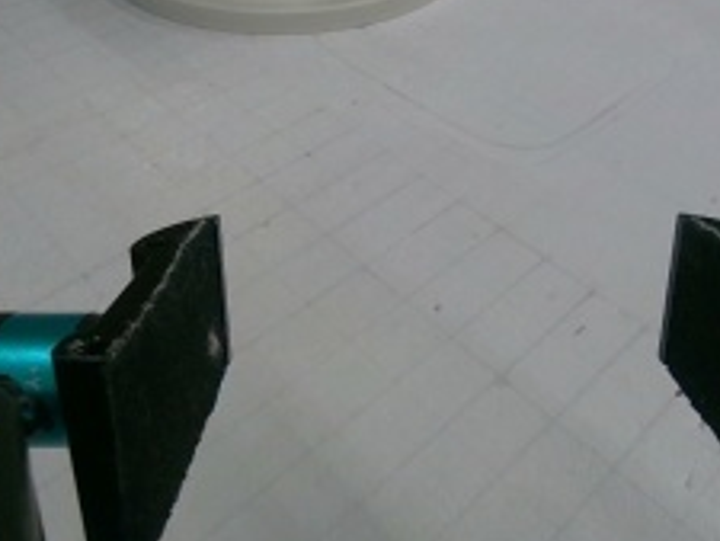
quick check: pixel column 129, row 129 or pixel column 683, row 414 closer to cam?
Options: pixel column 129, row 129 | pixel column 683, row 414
pixel column 683, row 414
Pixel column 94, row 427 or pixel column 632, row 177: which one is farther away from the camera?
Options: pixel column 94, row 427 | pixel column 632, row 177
pixel column 632, row 177
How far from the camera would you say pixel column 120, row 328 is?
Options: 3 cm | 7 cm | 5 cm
7 cm
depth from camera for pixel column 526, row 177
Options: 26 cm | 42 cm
26 cm
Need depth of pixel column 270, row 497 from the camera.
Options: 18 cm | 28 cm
18 cm
